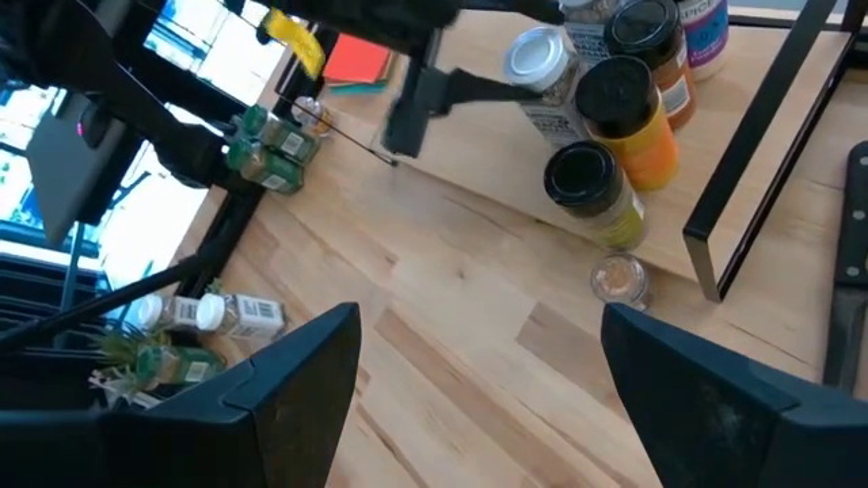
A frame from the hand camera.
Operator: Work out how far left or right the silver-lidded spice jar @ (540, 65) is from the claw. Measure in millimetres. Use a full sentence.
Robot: To line the gripper up with the silver-lidded spice jar @ (540, 65), it needs to move 56 millimetres to the right.
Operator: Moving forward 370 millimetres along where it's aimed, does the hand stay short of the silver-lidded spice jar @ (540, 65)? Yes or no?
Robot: no
